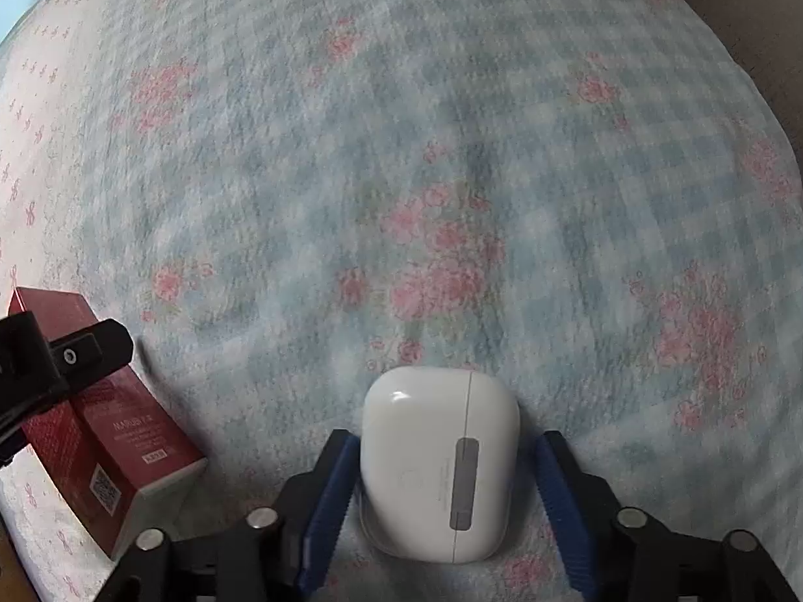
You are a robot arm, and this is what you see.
Width across the white earbud case, please.
Roughly 4.2 cm

What's the range from the camera to the spread?
Roughly 11.6 cm

